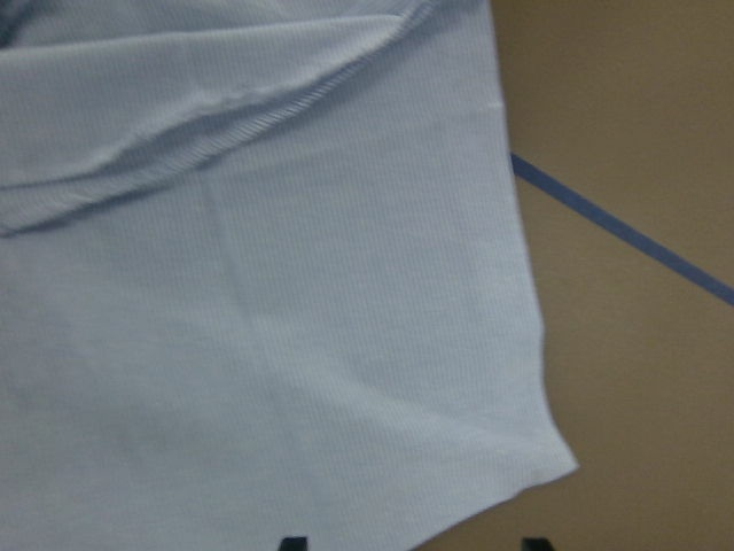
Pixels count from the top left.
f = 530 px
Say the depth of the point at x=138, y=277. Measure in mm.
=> 262 millimeters, roughly.
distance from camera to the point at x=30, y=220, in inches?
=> That's 9.9 inches.
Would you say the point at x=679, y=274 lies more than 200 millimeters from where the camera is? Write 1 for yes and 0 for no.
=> 1
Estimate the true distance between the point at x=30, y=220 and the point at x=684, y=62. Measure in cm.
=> It comes to 37.4 centimeters.
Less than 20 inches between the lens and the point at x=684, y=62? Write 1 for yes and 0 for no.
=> 1
